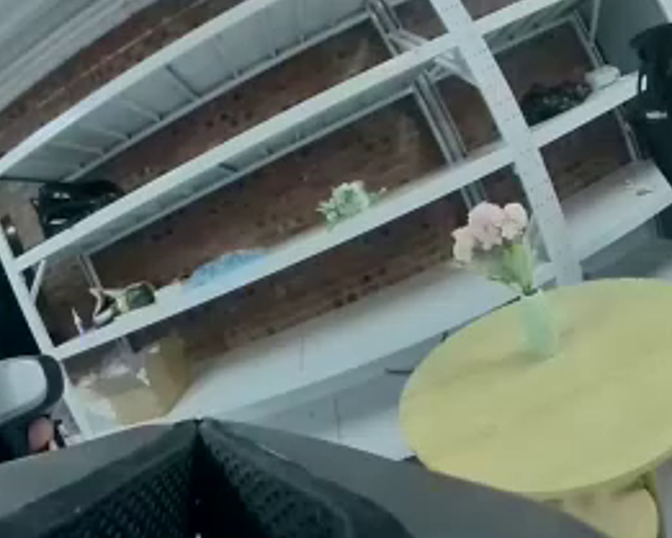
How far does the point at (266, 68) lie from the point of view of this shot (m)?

~1.70 meters

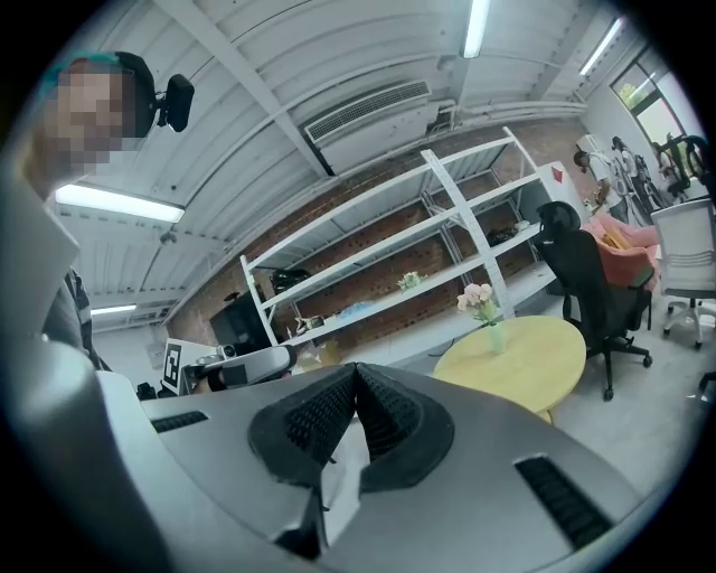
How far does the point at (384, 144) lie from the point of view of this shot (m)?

~1.54 meters

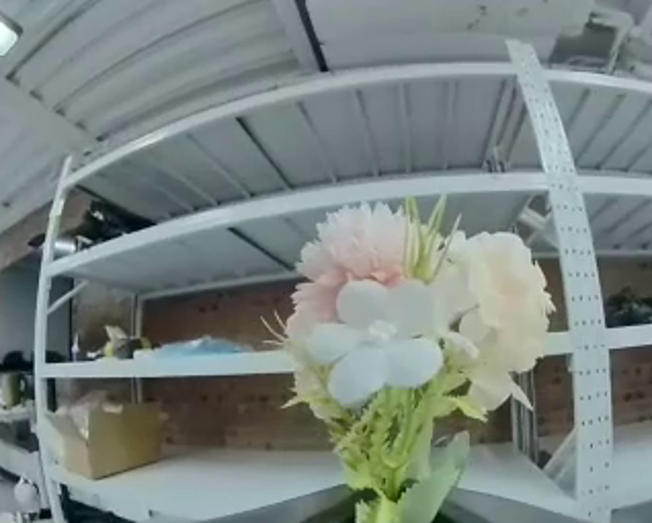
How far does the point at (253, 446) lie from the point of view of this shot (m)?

~1.36 meters

